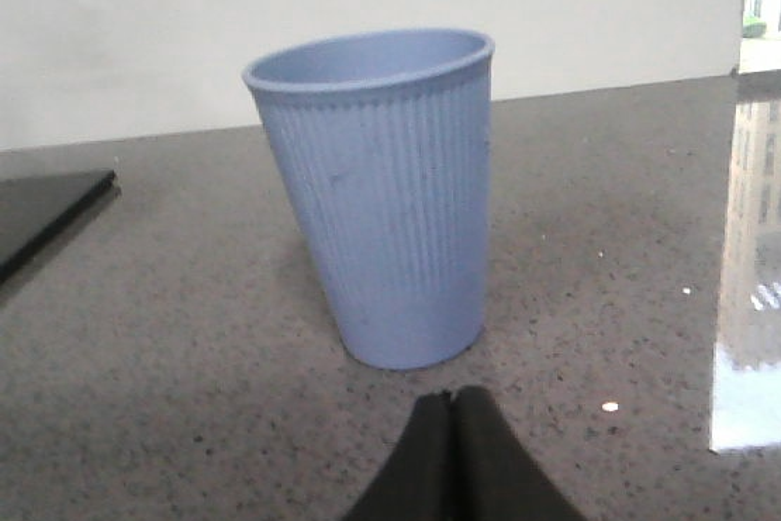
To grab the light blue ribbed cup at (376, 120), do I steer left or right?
Hmm, left.

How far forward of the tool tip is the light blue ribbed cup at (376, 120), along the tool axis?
Looks like 3.9 inches.

